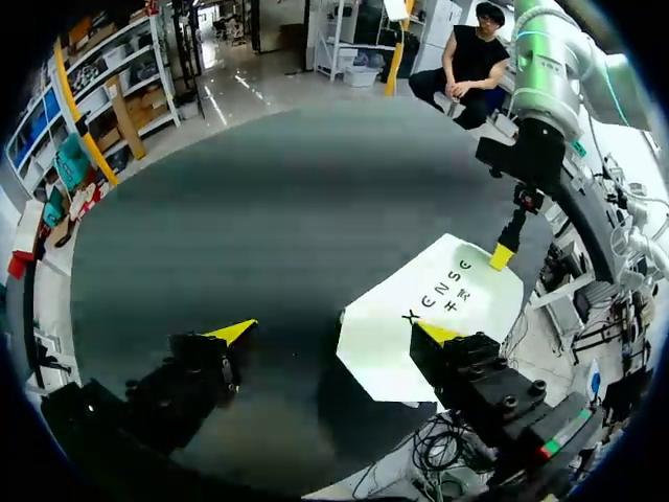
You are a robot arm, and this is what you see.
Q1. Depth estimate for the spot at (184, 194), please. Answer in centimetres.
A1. About 33.2 cm

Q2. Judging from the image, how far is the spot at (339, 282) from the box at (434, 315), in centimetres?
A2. About 12.9 cm

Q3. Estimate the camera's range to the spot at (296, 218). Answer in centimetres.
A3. About 32.8 cm

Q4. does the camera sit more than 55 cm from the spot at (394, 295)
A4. No

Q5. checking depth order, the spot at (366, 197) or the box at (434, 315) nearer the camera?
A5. The box at (434, 315)

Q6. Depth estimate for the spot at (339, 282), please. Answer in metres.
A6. About 0.286 m

